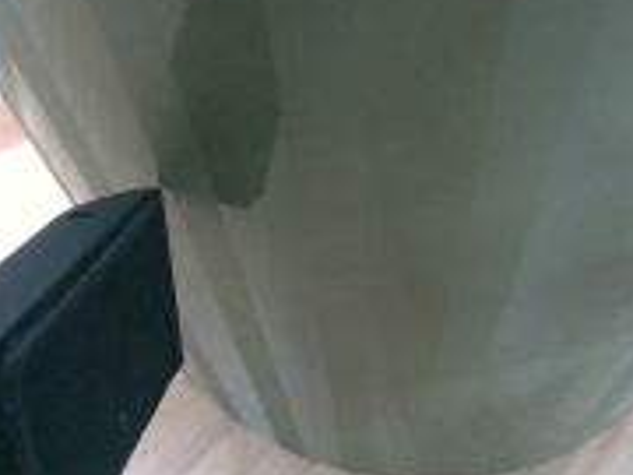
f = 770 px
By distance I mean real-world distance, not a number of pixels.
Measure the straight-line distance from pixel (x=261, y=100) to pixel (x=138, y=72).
roughly 16 mm
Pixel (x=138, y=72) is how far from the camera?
I'd say 93 mm.
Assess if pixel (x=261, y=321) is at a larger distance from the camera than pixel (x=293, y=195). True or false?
True
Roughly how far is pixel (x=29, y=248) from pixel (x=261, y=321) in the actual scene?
Approximately 41 mm.
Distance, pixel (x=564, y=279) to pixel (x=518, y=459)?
About 77 mm.
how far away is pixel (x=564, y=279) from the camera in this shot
I'd estimate 108 mm.
